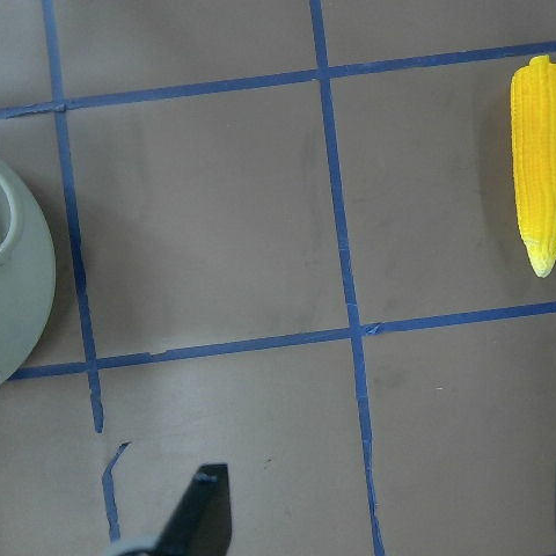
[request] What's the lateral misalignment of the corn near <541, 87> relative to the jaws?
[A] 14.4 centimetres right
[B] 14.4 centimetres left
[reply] [A]
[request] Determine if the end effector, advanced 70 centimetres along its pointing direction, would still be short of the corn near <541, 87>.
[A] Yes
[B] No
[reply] [B]
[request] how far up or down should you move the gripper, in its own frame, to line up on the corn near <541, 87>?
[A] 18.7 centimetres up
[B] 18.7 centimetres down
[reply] [A]
